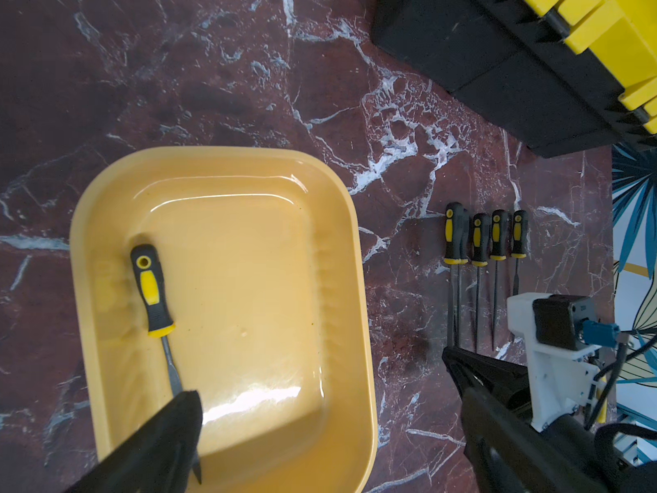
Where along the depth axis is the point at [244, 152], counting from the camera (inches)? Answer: Close to 6.7 inches.
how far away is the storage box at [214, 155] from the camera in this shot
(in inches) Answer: That's 6.4 inches.
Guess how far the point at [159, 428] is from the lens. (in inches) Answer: Its depth is about 3.0 inches.
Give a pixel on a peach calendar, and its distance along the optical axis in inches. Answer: I can't tell, because I don't see any peach calendar.
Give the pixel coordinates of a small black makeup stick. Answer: I don't see the small black makeup stick anywhere in the frame.
